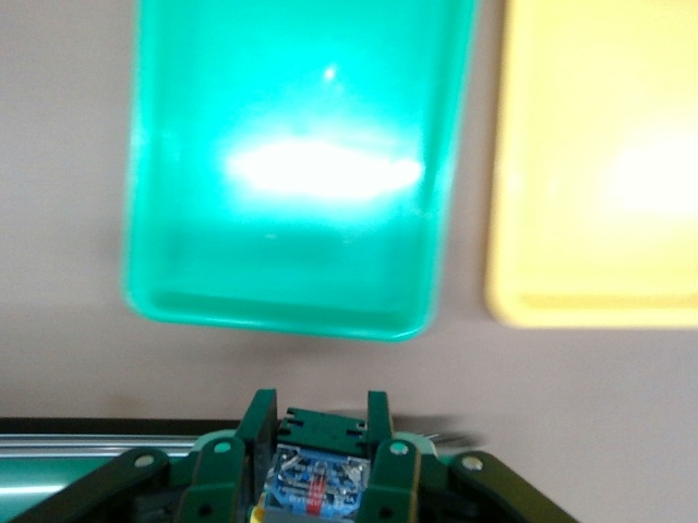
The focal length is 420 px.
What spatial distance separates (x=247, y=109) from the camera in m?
0.349

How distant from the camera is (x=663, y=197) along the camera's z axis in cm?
39.1

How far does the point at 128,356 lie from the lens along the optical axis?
0.370m

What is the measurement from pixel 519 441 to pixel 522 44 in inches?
14.63

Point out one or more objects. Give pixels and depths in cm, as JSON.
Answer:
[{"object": "green tray", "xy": [290, 163], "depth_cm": 35.9}]

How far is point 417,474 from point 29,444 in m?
0.356

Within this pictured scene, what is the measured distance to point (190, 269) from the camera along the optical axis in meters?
0.363

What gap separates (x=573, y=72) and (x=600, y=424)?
340 mm

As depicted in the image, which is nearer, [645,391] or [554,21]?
[554,21]

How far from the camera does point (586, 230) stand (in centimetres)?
39.0

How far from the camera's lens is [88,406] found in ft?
1.226

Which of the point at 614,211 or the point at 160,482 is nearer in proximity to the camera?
the point at 160,482

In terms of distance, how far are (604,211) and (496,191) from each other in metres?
0.114

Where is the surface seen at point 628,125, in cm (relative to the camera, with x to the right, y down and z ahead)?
(25.0, -12.4, 37.8)

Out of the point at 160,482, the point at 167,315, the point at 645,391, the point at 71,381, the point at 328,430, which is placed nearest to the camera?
the point at 160,482

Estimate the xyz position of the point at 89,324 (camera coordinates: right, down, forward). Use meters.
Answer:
(-0.227, 0.053, 0.363)

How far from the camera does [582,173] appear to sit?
38.1cm

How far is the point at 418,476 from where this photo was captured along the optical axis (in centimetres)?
10.6
